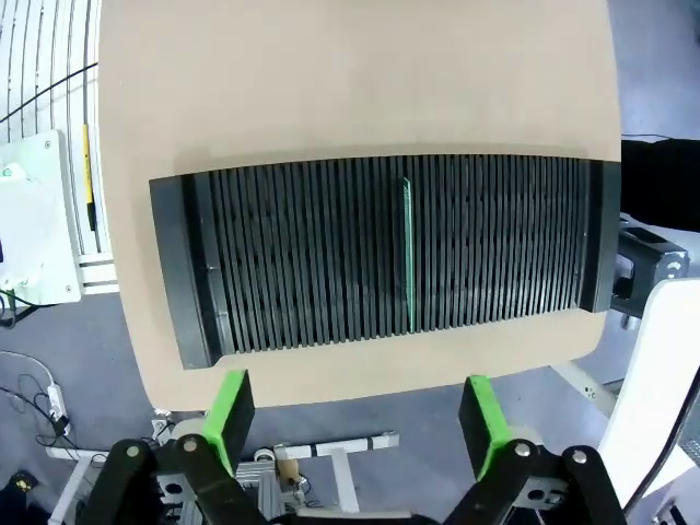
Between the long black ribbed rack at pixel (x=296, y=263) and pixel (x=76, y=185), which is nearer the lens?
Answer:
Between pixel (x=76, y=185) and the long black ribbed rack at pixel (x=296, y=263), the one that comes first in depth is the long black ribbed rack at pixel (x=296, y=263).
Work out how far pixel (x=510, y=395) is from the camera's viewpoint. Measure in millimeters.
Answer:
Pixel (x=510, y=395) has a depth from the camera of 1567 mm.
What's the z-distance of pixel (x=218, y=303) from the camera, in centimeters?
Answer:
Pixel (x=218, y=303) appears at a camera distance of 35.2 cm.
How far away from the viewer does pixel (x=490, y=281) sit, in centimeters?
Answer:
The distance from the camera to pixel (x=490, y=281) is 39.2 cm.
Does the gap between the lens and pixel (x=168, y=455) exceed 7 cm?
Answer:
Yep
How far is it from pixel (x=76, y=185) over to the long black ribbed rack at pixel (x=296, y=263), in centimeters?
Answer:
The distance from pixel (x=76, y=185) to the long black ribbed rack at pixel (x=296, y=263) is 35.4 cm.
